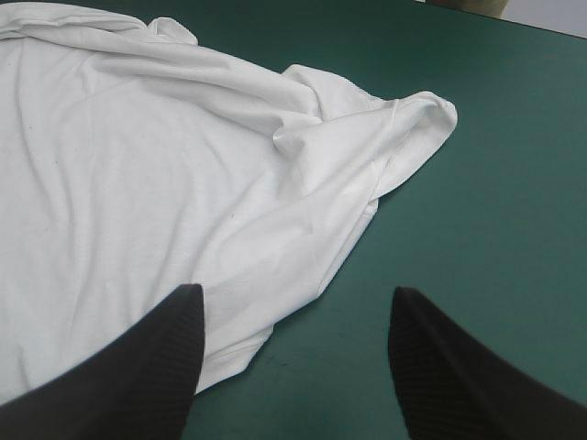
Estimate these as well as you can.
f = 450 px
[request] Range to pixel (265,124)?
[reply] About 50.5 cm.
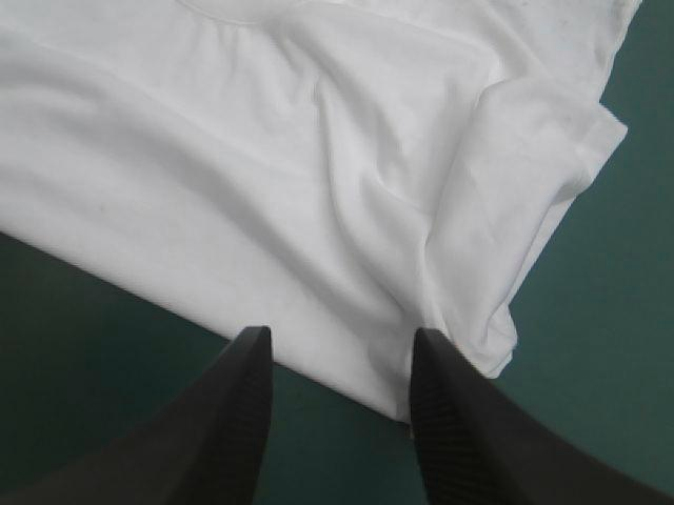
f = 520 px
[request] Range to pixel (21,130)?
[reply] About 35.0 cm.
